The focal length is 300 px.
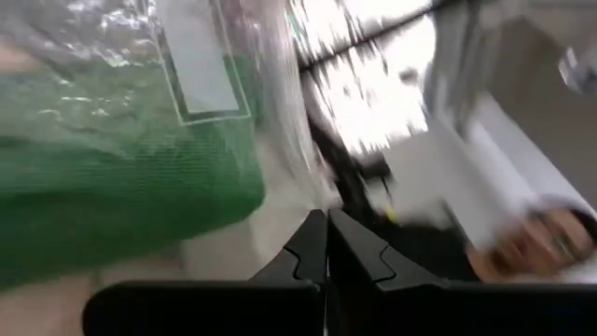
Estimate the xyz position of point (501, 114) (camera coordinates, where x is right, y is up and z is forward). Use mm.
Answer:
(2171, 611, 3237)

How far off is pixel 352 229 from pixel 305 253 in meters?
0.020

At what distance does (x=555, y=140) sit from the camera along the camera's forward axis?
105.56 inches

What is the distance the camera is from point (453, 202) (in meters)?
3.110

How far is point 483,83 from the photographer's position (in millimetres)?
2968

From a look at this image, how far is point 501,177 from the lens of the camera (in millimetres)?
3088

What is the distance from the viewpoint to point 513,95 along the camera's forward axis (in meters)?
2.836

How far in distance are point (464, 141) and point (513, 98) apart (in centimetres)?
64.1

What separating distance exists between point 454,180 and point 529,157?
721 millimetres

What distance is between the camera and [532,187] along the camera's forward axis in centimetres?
290.6

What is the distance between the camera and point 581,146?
97.51 inches

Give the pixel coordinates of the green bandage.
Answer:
(111, 187)

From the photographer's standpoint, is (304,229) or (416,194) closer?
(304,229)

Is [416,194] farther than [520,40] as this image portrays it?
Yes

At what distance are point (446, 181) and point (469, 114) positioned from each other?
2.572 feet

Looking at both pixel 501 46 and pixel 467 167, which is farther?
pixel 467 167

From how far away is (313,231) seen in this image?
3.27 inches

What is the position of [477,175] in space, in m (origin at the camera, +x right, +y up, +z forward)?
(1.870, -0.044, 3.181)
